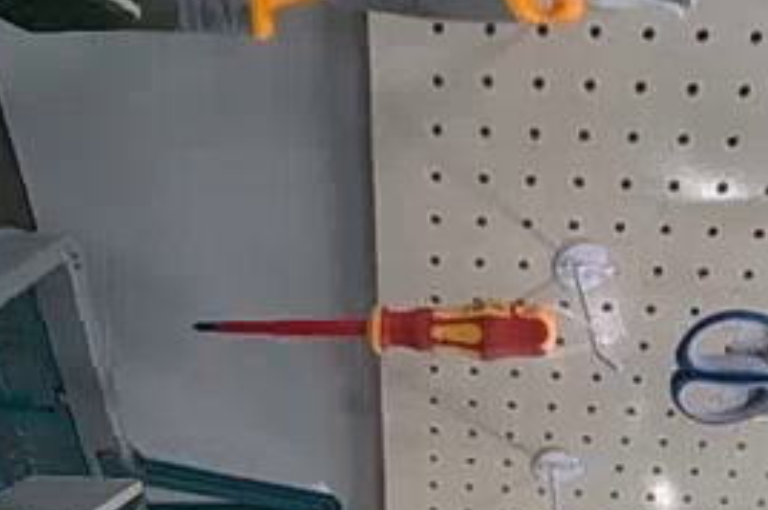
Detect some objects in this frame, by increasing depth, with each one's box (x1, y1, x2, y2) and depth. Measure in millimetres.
1. red yellow screwdriver: [195, 301, 556, 361]; 329 mm
2. white pegboard hook: [553, 241, 622, 372]; 402 mm

